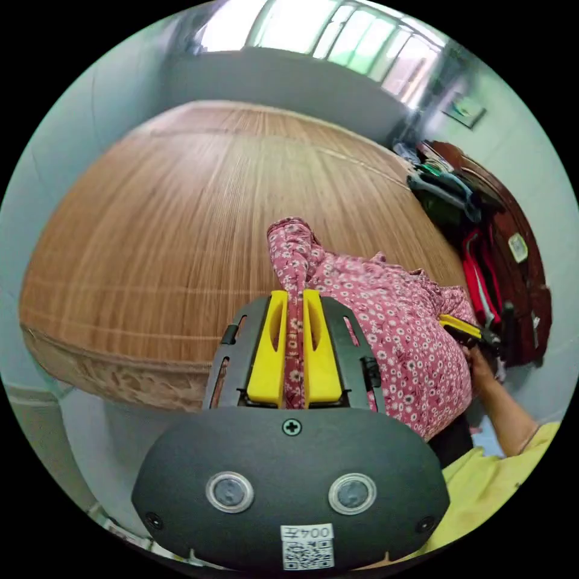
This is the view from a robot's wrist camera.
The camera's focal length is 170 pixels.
- the surface at (162, 247) / the surface at (385, 181) distance: 864 millimeters
- the surface at (344, 387) / the surface at (422, 183) distance: 1019 millimeters
- the surface at (210, 211) / the surface at (403, 224) distance: 579 millimeters
- depth reading for the surface at (422, 183): 587 millimeters
- the surface at (403, 224) depth (from camera): 480 millimeters
- the surface at (219, 326) range from camera: 209 millimeters
